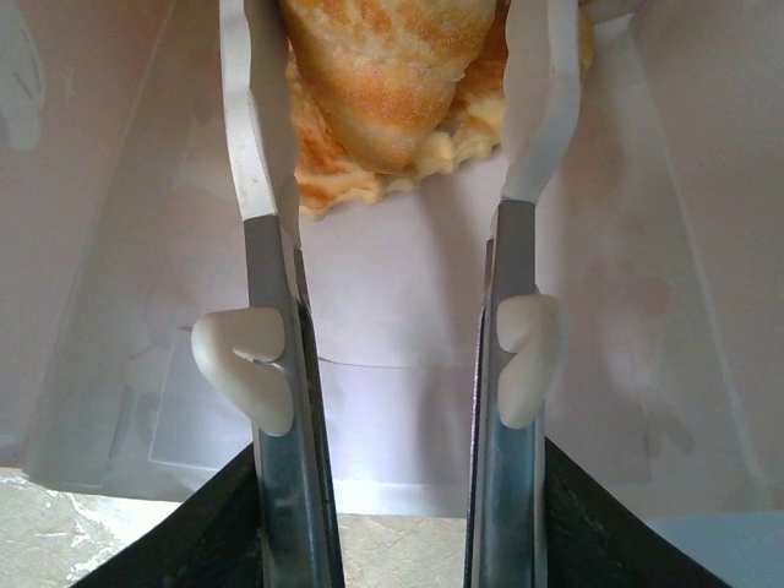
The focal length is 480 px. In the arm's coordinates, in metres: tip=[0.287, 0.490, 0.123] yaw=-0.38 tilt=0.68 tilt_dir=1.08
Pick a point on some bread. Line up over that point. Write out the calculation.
Bread: pixel (382, 64)
Going straight down, the gripper lands at: (379, 418)
Offset right in the image ≈ -0.002 m
Offset up in the image ≈ 0.092 m
Image right, in the arm's axes = (cos(yaw), sin(yaw)) = (cos(-0.38), sin(-0.38)) = (0.929, -0.371)
Image up, in the arm's axes = (-sin(yaw), cos(yaw)) = (0.371, 0.929)
Move = offset right × image right + offset up × image up = -0.002 × (0.929, -0.371) + 0.092 × (0.371, 0.929) = (0.032, 0.086) m
Goal = tip + move = (0.287, 0.490) + (0.032, 0.086) = (0.319, 0.576) m
Distance to move = √(0.032² + 0.086²) = 0.092 m
Already lined up (within 0.02 m)? 0.092 ≥ 0.02, so no
